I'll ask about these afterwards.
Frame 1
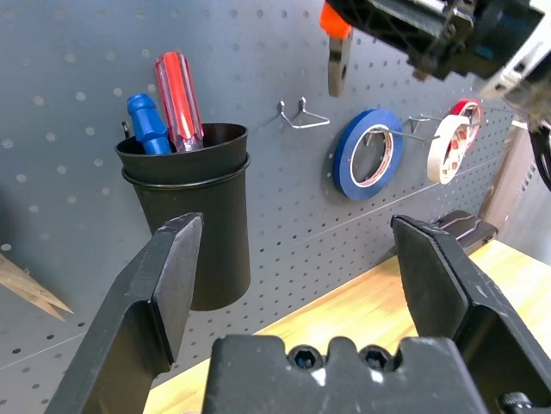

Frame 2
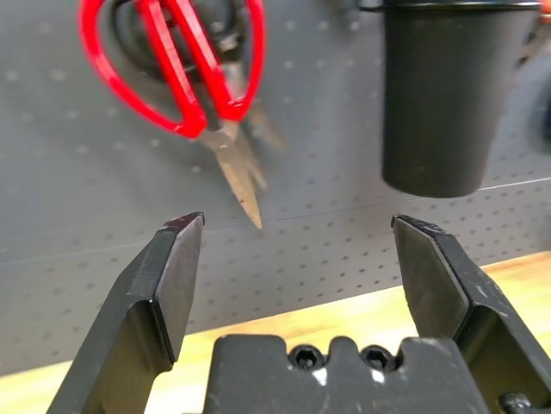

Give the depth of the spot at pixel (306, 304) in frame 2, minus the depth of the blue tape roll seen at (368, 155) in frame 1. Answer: -6.7 centimeters
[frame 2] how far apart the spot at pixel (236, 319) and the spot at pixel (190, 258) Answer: 26.2 centimeters
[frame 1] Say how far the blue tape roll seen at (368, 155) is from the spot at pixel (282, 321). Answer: 25.5 centimeters
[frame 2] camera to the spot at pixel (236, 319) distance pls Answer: 35.2 centimeters
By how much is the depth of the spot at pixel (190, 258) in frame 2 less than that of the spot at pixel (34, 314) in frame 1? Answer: 16.5 centimeters
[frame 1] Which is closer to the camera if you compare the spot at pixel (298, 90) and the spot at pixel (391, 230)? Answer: The spot at pixel (298, 90)
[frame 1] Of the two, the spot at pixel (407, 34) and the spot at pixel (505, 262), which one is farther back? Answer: The spot at pixel (505, 262)
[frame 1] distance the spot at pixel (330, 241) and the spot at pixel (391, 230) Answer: 14.6 centimeters
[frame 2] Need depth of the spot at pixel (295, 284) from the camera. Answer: 35.2 centimeters
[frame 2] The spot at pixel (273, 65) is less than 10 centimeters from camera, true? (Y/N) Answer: N
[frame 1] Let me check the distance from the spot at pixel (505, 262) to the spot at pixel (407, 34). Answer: 55.7 centimeters
